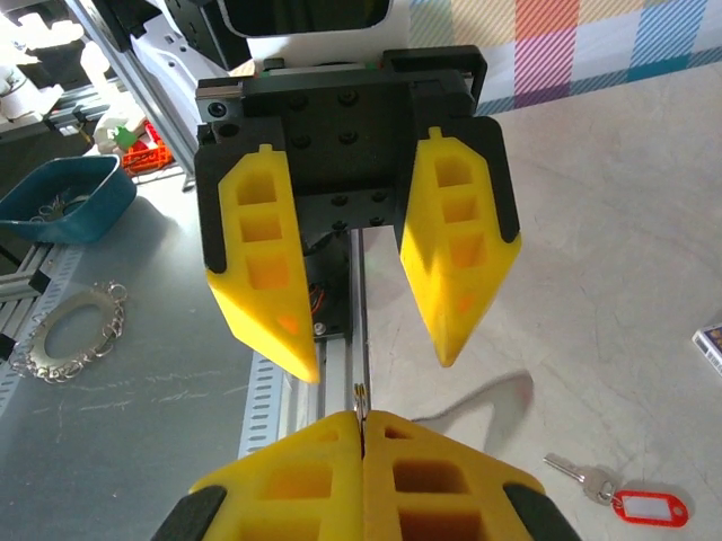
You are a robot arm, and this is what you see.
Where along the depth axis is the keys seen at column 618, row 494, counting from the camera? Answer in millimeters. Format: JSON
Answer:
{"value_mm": 339}
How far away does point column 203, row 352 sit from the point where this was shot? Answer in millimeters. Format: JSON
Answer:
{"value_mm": 532}
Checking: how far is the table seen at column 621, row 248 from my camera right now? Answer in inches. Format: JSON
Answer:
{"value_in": 18.7}
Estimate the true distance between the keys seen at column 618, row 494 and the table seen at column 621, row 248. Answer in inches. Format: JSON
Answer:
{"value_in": 10.0}
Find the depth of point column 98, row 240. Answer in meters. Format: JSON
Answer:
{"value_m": 0.734}
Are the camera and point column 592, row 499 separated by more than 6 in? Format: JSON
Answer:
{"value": true}
